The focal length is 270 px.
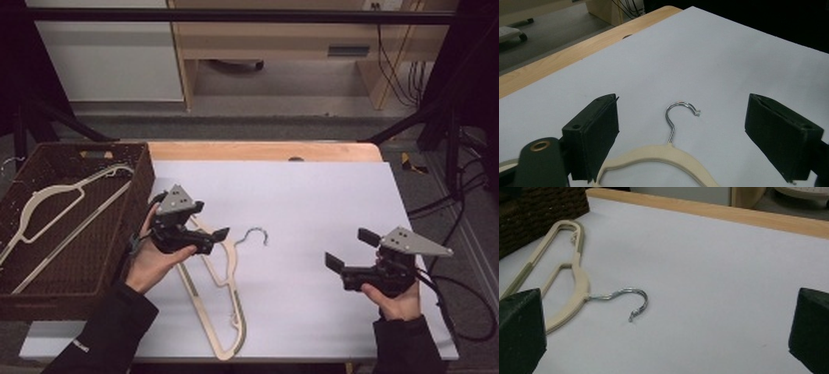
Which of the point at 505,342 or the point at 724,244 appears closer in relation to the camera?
the point at 505,342

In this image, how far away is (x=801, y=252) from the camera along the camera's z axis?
373 mm

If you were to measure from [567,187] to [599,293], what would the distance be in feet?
0.88

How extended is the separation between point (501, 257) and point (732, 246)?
0.38m

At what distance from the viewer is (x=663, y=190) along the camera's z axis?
1707 millimetres

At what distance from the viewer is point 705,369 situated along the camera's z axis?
249 mm

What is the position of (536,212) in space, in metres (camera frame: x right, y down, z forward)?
(-0.230, -0.124, 0.465)

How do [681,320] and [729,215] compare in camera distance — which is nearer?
[681,320]

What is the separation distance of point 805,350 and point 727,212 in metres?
0.48

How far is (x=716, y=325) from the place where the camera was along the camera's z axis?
0.945ft

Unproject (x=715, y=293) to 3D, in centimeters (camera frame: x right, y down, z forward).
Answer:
(6.1, 1.6, 32.8)

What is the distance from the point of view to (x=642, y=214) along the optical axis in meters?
0.53

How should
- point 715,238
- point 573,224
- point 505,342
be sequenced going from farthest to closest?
point 573,224 → point 715,238 → point 505,342

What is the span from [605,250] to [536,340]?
36.2 centimetres

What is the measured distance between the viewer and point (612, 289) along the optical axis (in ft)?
1.16

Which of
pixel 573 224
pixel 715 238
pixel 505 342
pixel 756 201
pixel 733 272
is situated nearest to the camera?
pixel 505 342

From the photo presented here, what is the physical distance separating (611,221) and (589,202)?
5.36 inches

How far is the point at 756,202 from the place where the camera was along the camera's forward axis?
1.91 meters

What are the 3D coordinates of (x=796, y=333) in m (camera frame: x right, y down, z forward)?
(0.044, 0.018, 0.093)

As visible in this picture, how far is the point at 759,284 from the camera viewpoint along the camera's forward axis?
1.090ft

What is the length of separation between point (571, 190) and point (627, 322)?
1.103ft

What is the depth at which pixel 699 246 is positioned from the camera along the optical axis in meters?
0.41

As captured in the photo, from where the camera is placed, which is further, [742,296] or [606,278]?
[606,278]
